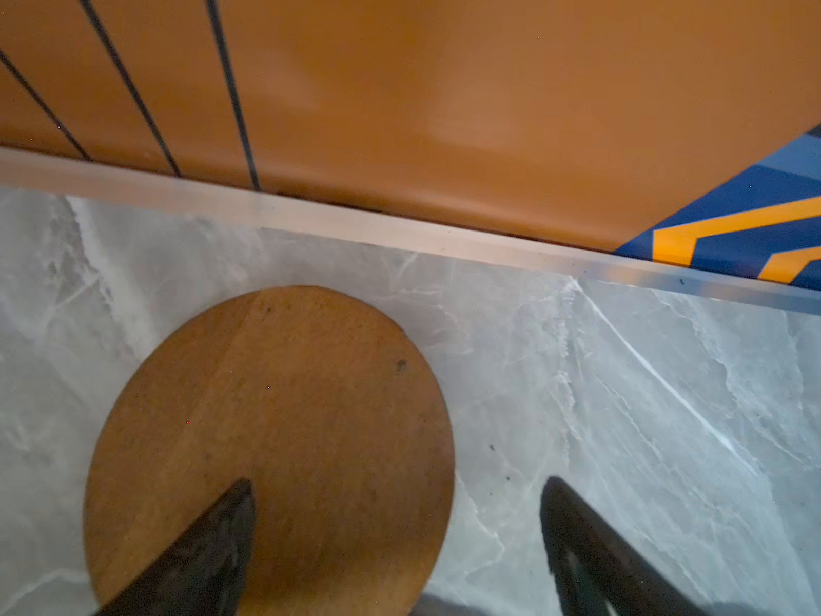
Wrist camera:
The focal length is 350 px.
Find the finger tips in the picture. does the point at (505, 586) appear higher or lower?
Lower
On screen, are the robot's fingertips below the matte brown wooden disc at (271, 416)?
Yes
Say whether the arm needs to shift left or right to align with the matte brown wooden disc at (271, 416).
Left
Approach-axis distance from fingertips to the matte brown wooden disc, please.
Roughly 23 millimeters
